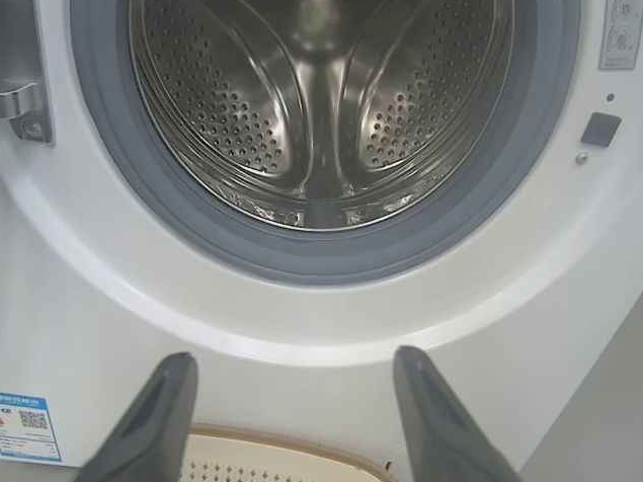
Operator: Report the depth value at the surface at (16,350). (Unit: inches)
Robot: 17.1 in.
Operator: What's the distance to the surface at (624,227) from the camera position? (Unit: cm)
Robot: 38.2 cm, roughly.
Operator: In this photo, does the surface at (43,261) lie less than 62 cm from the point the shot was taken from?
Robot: Yes
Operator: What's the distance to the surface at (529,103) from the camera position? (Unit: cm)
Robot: Close to 34.8 cm.
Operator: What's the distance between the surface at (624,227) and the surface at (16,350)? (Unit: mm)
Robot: I get 516 mm.
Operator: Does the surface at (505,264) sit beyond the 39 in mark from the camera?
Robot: No
